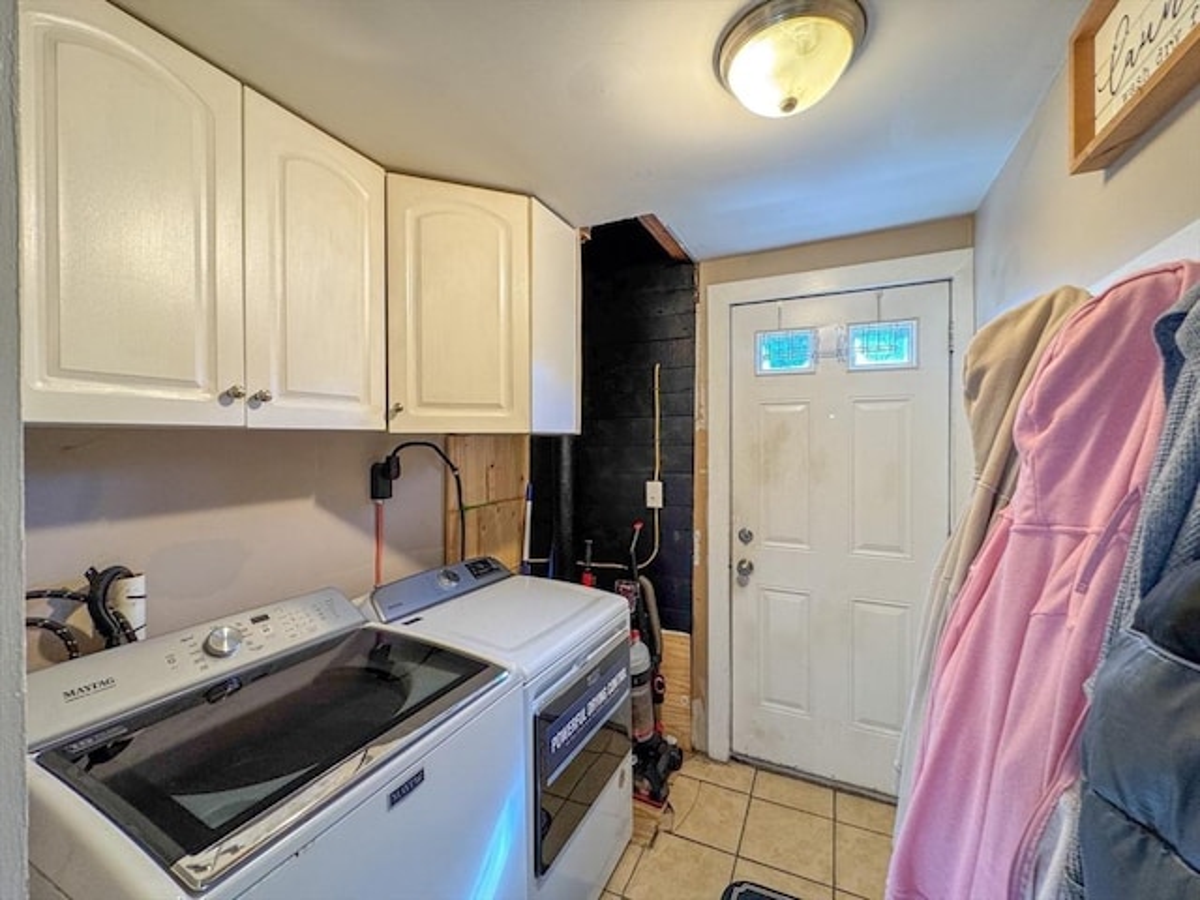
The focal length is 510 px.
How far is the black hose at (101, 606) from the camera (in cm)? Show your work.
Opposite edges: (109, 567), (111, 648)
True size ~ 16.4 cm
Apparent size = sqrt((111 - 109)**2 + (648 - 567)**2) = 81 px
Distance from the camera = focal length * true size / apparent size = 510 * 16.4 / 81 = 103.3 cm
